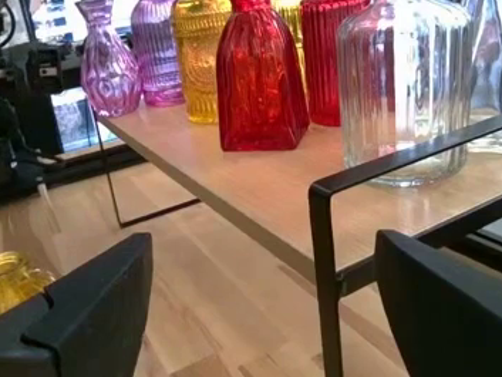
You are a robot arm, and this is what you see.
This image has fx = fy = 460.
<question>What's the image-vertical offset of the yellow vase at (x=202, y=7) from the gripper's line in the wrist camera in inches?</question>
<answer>up: 2 inches</answer>
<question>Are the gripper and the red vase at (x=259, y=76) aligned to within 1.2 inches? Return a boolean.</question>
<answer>true</answer>
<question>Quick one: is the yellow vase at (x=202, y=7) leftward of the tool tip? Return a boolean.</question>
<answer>true</answer>
